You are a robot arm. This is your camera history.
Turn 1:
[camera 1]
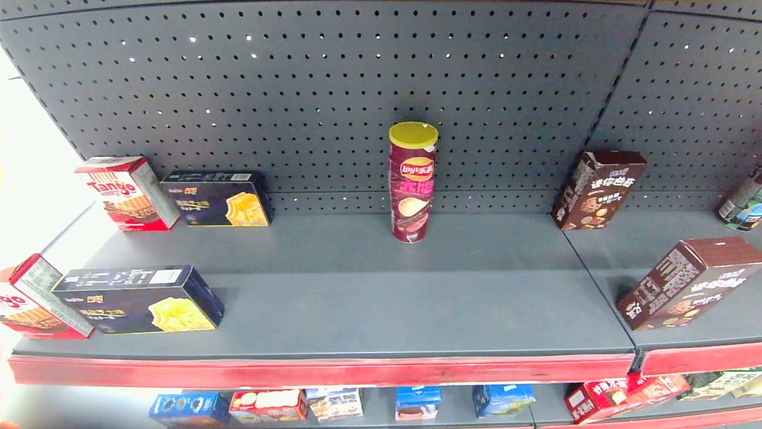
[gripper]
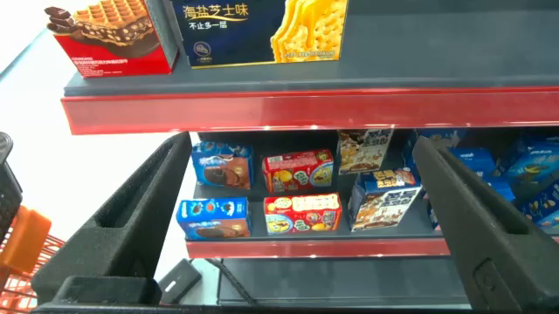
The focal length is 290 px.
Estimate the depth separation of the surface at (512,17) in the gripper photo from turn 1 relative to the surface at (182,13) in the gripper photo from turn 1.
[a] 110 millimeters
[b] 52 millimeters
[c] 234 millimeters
[a] 110 millimeters
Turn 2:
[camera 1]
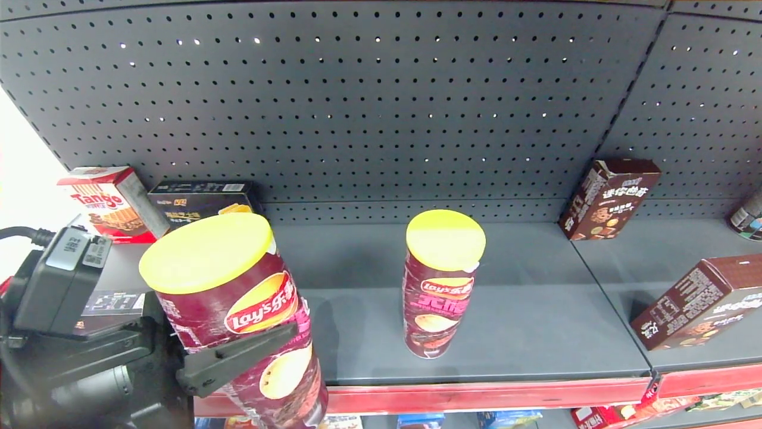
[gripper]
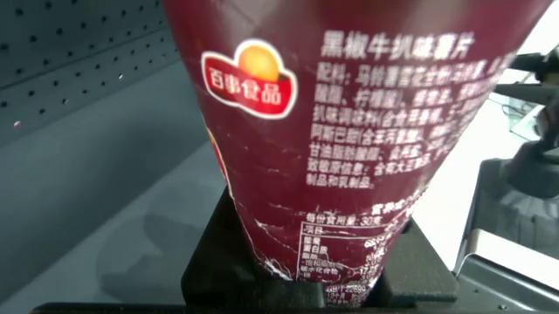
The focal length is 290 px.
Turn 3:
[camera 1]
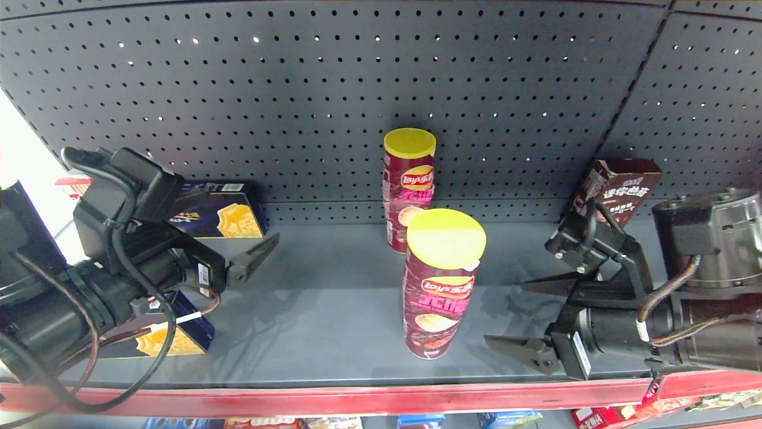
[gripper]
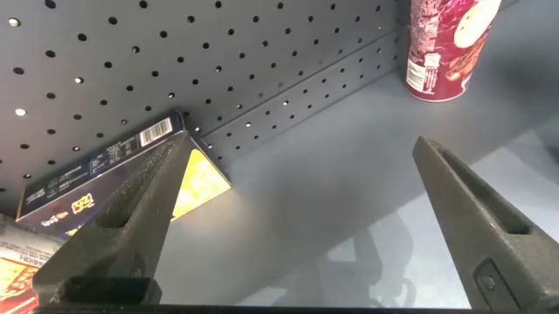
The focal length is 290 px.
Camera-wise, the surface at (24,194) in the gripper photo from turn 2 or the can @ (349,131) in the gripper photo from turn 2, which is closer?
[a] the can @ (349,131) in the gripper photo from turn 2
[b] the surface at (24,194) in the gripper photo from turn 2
[a] the can @ (349,131) in the gripper photo from turn 2
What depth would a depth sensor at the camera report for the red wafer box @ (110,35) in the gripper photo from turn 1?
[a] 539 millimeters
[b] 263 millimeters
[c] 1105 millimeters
[b] 263 millimeters
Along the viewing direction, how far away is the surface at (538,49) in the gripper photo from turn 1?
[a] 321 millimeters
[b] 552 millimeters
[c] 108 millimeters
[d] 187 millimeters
[a] 321 millimeters
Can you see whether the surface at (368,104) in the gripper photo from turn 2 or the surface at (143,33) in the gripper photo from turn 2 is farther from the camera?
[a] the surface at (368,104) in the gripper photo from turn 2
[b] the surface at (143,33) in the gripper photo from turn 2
[b] the surface at (143,33) in the gripper photo from turn 2
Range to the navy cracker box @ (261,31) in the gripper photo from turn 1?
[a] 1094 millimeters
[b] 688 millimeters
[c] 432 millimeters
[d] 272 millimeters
[d] 272 millimeters
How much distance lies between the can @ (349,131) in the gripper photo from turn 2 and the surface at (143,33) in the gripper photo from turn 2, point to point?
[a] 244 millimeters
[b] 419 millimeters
[b] 419 millimeters
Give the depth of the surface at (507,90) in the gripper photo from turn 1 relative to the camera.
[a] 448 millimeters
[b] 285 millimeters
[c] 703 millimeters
[b] 285 millimeters
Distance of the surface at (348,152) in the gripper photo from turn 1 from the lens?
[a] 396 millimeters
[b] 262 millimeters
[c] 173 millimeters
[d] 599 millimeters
[d] 599 millimeters
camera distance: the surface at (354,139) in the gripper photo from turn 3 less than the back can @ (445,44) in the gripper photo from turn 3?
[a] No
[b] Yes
[a] No
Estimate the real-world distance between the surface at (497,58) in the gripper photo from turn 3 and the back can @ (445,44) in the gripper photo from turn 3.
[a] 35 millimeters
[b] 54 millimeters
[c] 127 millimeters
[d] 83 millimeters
[c] 127 millimeters
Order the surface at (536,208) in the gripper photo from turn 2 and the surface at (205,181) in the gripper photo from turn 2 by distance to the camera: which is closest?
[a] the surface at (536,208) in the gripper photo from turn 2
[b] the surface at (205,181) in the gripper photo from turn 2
[b] the surface at (205,181) in the gripper photo from turn 2
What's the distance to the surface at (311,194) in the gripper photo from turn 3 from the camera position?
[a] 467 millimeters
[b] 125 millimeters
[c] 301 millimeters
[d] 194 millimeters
[c] 301 millimeters
